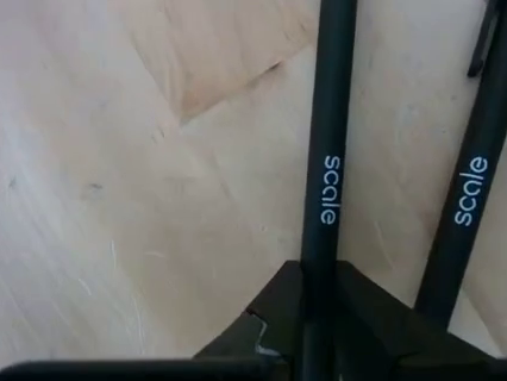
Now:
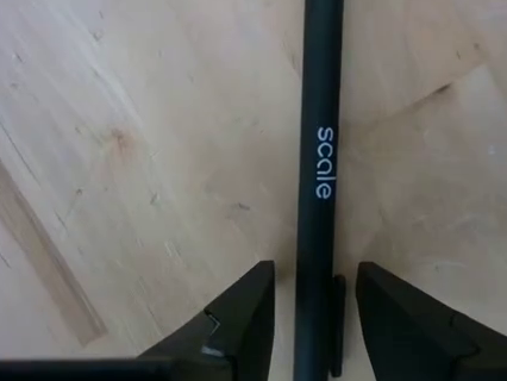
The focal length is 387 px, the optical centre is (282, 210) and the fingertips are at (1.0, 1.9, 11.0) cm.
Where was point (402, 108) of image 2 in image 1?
[237, 85]
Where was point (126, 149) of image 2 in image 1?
out of view
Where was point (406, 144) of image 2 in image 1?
[244, 121]
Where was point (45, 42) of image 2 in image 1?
out of view
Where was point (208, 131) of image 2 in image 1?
[63, 115]
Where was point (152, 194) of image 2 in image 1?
[11, 178]
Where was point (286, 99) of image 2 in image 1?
[132, 81]
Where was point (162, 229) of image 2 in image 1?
[21, 211]
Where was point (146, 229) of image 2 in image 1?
[6, 211]
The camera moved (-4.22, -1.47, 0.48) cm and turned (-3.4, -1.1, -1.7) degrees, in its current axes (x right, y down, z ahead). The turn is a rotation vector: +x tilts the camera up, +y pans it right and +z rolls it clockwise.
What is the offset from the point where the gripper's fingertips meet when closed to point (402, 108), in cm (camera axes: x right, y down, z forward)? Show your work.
Same point in image 1: (237, 85)
Lens distortion: small
Corrected for the turn = (237, 85) rotated by (3.4, 1.1, 1.7) degrees = (248, 58)
Shift in x = 248 - 402 = -154 px
Pixels from centre = 248 - 282 = -34 px
Depth = (focal length · move right - pixels from centre · move ahead) / shift = (387 · (-4.22) - (-34) · 0.48) / (-154) = (-1633.14 - (-16.32)) / (-154) = -1616.82 / (-154) = 10.5 cm
Right of the camera = (x - centre x) · depth / focal length = (402 - 282) · 10.5 / 387 = 3.3 cm
Down from the camera = (y - centre y) · depth / focal length = (108 - 210) · 10.5 / 387 = -2.8 cm
From the fingertips = (right, down, depth) - fingertips = (3.3, -2.8, 10.5) - (1.0, 1.9, 11.0) = (2.3, -4.7, -0.5) cm
Between the fingers? no
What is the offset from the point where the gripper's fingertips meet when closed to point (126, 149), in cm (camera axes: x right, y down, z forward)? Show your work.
Same point in image 1: out of view, so can't triangulate
Depth by eye ≈ 11.1 cm
Right of the camera = (x - centre x) · depth / focal length = (126 - 282) · 11.1 / 387 = -4.5 cm
Down from the camera = (y - centre y) · depth / focal length = (149 - 210) · 11.1 / 387 = -1.7 cm
From the fingertips = (right, down, depth) - fingertips = (-4.5, -1.7, 11.1) - (1.0, 1.9, 11.0) = (-5.5, -3.6, 0.1) cm
Between the fingers? no
